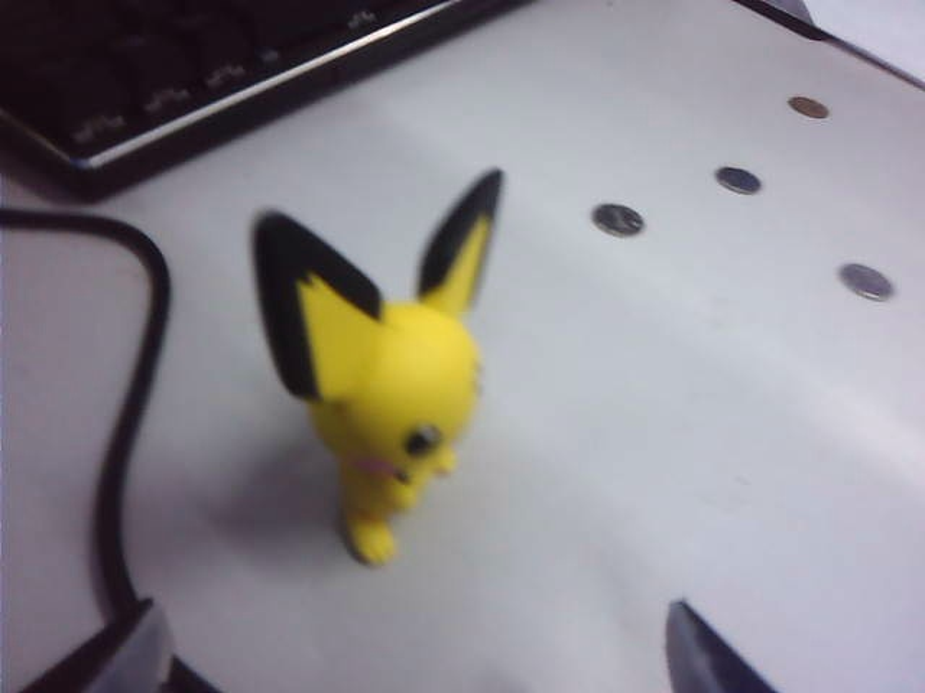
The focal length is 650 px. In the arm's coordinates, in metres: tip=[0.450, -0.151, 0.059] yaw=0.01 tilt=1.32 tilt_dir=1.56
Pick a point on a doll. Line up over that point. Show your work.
Doll: pixel (388, 391)
Spot straight below the gripper: (405, 690)
Error right in the image ≈ -0.006 m
Error up in the image ≈ 0.027 m
Image right, in the arm's axes = (cos(yaw), sin(yaw)) = (cos(0.01), sin(0.01)) = (1.000, 0.010)
Image up, in the arm's axes = (-sin(yaw), cos(yaw)) = (-0.010, 1.000)
Move = error right × image right + error up × image up = -0.006 × (1.000, 0.010) + 0.027 × (-0.010, 1.000) = (-0.006, 0.027) m
New position = tip + move = (0.450, -0.151) + (-0.006, 0.027) = (0.444, -0.124) m
Distance to move = √((-0.006)² + 0.027²) = 0.028 m
Already lined up (within 0.02 m)? 0.028 ≥ 0.02, so no
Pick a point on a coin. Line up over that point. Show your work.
Coin: pixel (808, 109)
Spot straight below the gripper: (405, 690)
Error right in the image ≈ 0.177 m
Error up in the image ≈ 0.285 m
Image right, in the arm's axes = (cos(yaw), sin(yaw)) = (cos(0.01), sin(0.01)) = (1.000, 0.010)
Image up, in the arm's axes = (-sin(yaw), cos(yaw)) = (-0.010, 1.000)
Move = error right × image right + error up × image up = 0.177 × (1.000, 0.010) + 0.285 × (-0.010, 1.000) = (0.174, 0.287) m
New position = tip + move = (0.450, -0.151) + (0.174, 0.287) = (0.624, 0.136) m
Distance to move = √(0.174² + 0.287²) = 0.336 m
Already lined up (within 0.02 m)? 0.336 ≥ 0.02, so no
